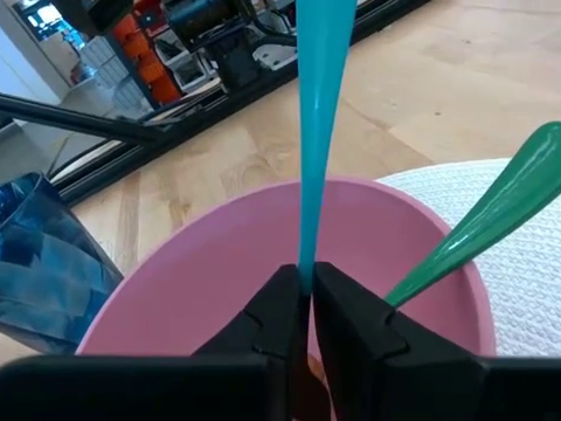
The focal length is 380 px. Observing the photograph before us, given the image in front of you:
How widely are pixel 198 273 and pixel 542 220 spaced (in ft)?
0.564

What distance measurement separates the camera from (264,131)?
1.327 ft

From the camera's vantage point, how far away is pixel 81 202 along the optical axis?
1.558 ft

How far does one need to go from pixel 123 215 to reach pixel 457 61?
35.8 cm

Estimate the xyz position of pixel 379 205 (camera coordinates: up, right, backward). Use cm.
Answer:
(0.2, 3.9, -15.0)

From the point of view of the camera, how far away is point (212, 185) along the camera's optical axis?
1.198ft

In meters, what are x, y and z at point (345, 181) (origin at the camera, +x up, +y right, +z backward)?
(0.012, 0.027, -0.159)

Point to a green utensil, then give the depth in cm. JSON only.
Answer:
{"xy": [487, 211], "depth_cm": 10.0}

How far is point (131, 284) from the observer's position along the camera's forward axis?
171 mm

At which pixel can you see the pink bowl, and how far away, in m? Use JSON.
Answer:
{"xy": [184, 291], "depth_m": 0.180}

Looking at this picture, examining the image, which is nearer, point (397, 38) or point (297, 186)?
point (297, 186)

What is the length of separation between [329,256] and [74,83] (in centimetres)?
525.8

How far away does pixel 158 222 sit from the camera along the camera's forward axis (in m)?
0.355

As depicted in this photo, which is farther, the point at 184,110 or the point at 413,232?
the point at 184,110

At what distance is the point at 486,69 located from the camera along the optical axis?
31.5 centimetres

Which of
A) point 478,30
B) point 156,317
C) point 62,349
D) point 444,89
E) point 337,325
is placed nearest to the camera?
point 337,325

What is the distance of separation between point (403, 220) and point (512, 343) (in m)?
0.072

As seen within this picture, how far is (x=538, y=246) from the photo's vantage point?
0.182 metres

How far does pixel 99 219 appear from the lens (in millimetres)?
416
